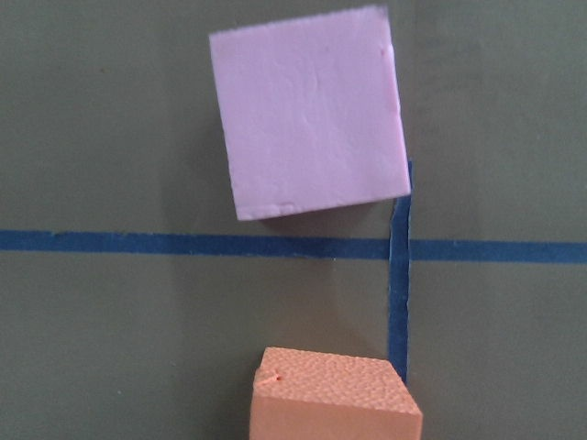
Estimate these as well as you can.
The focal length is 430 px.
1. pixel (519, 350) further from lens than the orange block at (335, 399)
Yes.
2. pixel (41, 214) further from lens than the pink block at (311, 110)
Yes.
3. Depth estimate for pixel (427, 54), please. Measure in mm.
Approx. 200 mm.
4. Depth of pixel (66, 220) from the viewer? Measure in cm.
Approx. 20.5 cm.
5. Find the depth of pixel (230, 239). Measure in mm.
Approx. 203 mm.
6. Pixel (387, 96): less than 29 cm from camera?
Yes.
